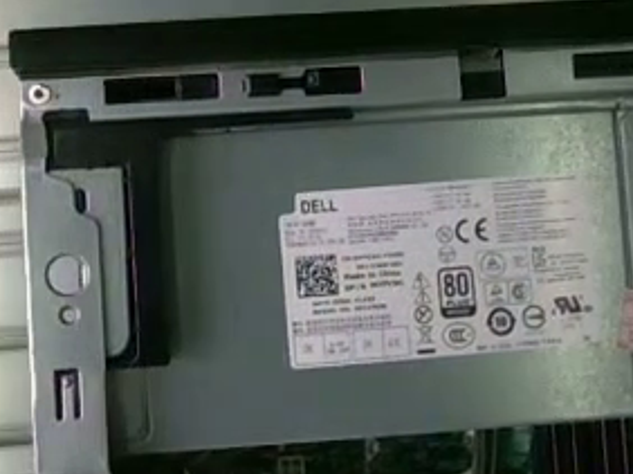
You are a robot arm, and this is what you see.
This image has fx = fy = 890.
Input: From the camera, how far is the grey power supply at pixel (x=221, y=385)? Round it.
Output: It's about 22 centimetres away.
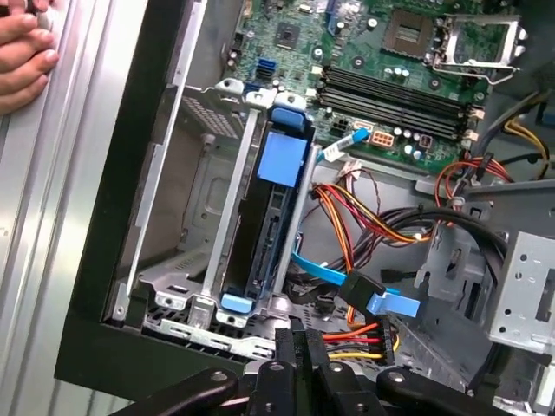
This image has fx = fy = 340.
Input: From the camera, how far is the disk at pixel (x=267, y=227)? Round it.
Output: It's about 19 centimetres away.
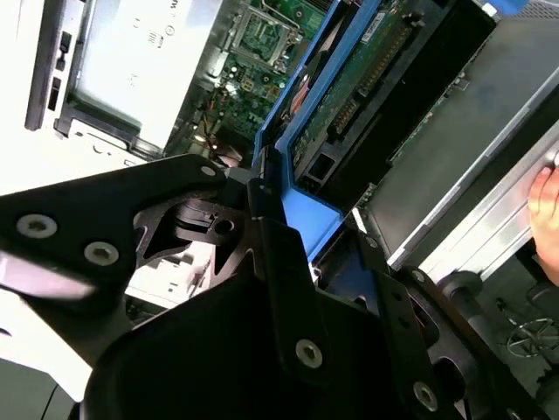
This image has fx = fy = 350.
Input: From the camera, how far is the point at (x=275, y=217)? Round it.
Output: It's about 10 centimetres away.
